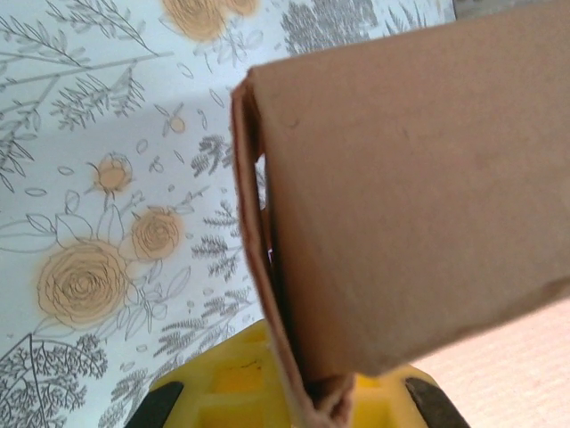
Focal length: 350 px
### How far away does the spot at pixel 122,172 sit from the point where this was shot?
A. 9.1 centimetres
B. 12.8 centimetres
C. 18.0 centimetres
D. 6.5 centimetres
C

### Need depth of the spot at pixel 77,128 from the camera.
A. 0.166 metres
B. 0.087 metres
A

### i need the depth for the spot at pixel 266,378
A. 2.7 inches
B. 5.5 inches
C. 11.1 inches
A

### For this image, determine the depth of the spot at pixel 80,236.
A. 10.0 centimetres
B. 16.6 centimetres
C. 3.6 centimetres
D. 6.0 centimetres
B

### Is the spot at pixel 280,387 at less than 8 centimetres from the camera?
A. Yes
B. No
A

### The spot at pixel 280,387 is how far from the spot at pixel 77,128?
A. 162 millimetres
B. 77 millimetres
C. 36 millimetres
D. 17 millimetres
A

